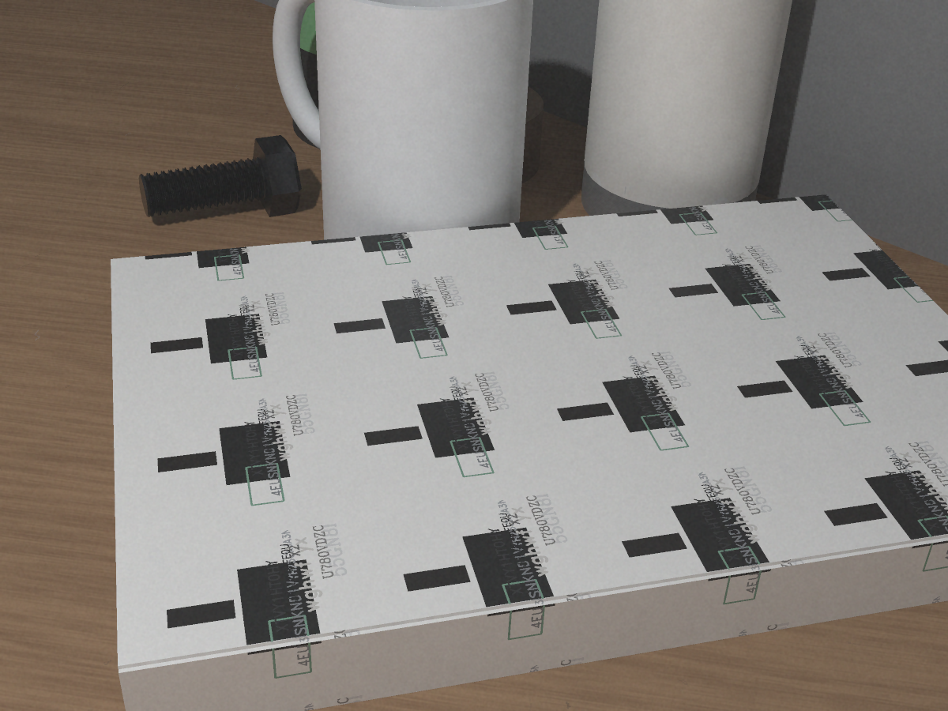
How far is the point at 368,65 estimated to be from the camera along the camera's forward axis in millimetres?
379

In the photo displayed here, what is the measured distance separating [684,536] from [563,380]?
65 millimetres

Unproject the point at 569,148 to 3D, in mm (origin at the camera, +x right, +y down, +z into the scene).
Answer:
(40, -85, 513)

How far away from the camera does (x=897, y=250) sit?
1.484 ft

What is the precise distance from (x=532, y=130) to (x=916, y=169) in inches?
5.51

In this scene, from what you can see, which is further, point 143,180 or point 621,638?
point 143,180

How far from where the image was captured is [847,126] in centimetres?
44.8

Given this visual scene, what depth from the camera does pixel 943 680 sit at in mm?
288

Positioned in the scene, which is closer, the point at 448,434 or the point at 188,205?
the point at 448,434

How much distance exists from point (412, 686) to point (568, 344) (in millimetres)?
116

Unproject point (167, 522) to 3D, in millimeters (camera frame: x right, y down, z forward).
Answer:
(-71, 39, 289)

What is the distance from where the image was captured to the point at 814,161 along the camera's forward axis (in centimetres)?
46.3

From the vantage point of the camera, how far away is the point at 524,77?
0.401 meters

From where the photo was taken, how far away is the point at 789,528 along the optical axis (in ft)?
0.967

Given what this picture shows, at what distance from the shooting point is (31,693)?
0.276 meters

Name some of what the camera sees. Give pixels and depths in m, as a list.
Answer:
- bolt [229,182]: 0.445 m

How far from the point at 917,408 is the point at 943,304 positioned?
0.101 m

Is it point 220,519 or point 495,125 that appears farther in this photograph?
point 495,125
